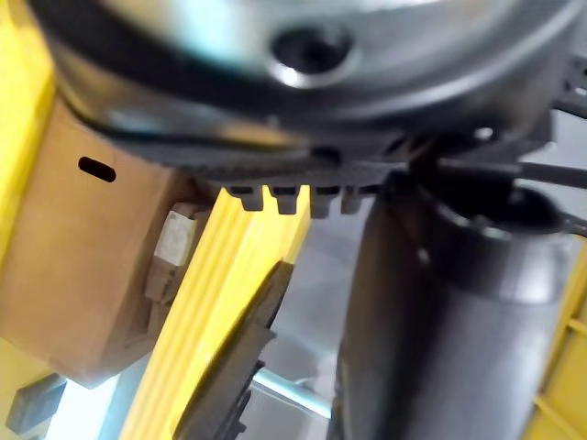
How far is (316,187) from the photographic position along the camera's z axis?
10.1cm

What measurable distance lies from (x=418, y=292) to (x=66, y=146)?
0.67 metres

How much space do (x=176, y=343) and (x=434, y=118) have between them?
0.33m

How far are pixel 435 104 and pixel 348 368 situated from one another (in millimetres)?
60

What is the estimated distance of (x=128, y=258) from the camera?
19.29 inches

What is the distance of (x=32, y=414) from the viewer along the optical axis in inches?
29.43

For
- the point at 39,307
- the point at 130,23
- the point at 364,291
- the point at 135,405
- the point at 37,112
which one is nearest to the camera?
the point at 130,23

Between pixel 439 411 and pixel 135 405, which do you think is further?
pixel 135 405

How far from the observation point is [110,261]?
0.51 m

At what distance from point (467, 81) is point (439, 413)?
0.179ft

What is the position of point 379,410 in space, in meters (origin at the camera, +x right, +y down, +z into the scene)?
(0.015, 0.036, 0.058)

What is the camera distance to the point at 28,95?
48.6 cm

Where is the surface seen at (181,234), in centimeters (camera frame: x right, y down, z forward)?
(-21.7, -0.4, 47.7)

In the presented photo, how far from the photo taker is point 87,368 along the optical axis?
1.657 feet

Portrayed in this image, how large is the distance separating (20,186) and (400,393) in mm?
746

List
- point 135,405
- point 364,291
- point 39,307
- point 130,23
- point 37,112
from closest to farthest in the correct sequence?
1. point 130,23
2. point 364,291
3. point 135,405
4. point 37,112
5. point 39,307

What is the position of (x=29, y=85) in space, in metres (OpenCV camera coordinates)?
(-0.496, -0.272, 0.481)

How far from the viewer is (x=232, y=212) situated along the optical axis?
27.9 cm

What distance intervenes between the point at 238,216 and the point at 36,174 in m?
0.52

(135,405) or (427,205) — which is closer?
(427,205)

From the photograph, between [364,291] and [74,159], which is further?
[74,159]

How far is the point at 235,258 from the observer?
0.28 m

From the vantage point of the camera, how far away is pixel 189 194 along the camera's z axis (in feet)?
1.66
